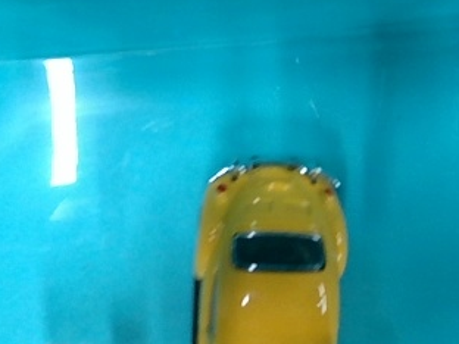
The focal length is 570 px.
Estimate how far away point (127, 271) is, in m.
0.182
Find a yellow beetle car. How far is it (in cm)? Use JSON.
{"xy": [267, 328], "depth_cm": 15.3}
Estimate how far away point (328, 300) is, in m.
0.156
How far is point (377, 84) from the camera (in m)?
0.180
